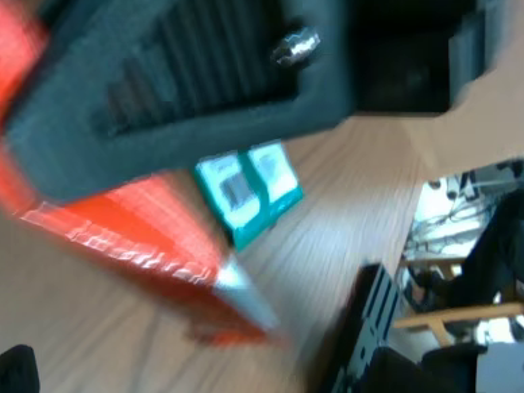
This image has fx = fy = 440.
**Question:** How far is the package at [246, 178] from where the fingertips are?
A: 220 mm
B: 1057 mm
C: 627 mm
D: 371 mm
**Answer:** D

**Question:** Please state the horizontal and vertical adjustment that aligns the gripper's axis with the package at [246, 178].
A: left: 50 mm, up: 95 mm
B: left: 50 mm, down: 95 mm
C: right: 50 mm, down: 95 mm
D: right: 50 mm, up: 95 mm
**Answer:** C

